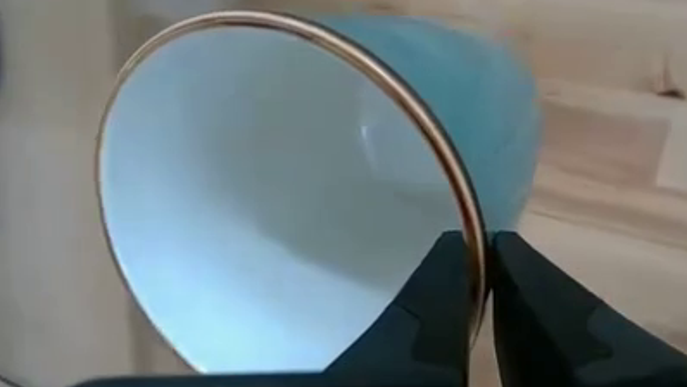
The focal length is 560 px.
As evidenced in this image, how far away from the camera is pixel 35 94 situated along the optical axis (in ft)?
0.830

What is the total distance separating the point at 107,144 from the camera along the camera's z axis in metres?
0.135

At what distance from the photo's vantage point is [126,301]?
10.48 inches

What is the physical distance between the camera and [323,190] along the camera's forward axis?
15.1 cm

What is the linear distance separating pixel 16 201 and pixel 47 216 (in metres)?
0.020

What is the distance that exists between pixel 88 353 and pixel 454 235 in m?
0.246

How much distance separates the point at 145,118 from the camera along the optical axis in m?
0.135

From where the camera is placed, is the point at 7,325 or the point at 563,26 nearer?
the point at 563,26

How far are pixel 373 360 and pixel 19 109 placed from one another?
0.250 metres

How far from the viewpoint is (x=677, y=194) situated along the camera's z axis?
265 millimetres

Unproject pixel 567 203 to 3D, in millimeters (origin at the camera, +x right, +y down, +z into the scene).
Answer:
(125, 6, 298)

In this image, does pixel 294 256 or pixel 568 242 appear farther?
pixel 568 242

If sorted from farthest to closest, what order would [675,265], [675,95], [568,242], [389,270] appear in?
[568,242] → [675,265] → [675,95] → [389,270]

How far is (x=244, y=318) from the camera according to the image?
0.147 meters

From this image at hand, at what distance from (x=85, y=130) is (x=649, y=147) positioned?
26.1cm

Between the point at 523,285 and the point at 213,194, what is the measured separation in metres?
0.092

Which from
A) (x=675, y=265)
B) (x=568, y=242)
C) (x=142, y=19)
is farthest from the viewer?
(x=142, y=19)

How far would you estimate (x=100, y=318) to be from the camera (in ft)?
0.917

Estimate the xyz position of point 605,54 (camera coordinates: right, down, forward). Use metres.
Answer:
(0.132, -0.070, 0.263)

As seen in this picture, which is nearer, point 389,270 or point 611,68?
point 389,270

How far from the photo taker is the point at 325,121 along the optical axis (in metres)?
0.144

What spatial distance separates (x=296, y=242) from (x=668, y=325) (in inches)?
9.61

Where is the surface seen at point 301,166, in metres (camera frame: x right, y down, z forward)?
(-0.010, -0.007, 0.150)
